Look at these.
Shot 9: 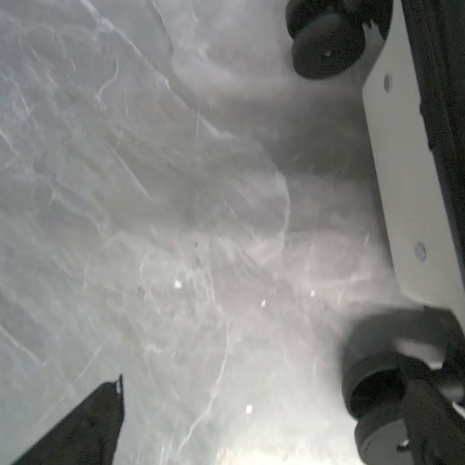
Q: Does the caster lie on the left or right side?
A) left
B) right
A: B)
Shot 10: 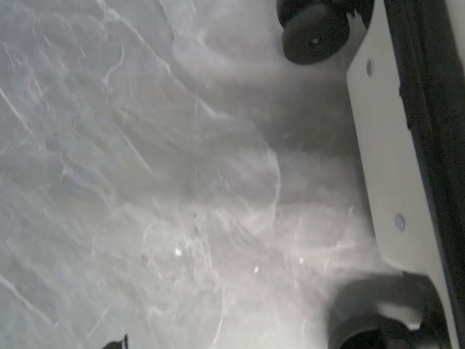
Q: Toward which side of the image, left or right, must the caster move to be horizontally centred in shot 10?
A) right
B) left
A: B)
